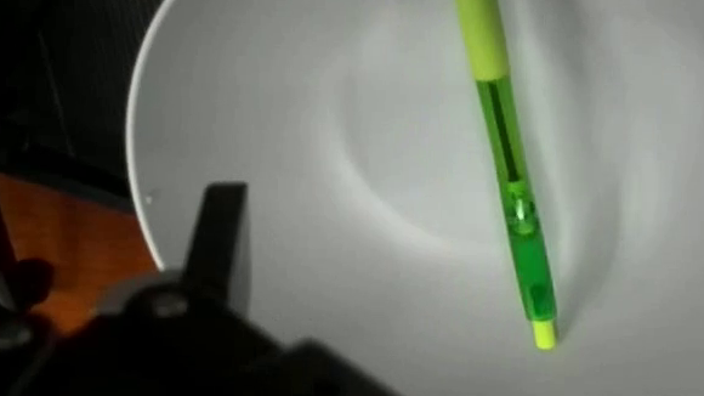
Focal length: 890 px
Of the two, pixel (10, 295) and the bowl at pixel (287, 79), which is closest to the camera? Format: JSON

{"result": "bowl at pixel (287, 79)"}

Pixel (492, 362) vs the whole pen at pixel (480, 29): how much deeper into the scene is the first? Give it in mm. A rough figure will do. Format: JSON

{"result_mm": 45}

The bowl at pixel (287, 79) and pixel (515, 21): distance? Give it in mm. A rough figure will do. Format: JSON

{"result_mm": 72}

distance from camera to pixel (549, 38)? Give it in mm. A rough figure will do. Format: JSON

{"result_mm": 263}

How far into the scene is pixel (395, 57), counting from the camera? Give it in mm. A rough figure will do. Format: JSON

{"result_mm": 283}

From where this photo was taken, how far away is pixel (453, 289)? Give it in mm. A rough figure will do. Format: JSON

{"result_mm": 304}

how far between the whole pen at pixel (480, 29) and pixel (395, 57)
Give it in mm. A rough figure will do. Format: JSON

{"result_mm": 42}

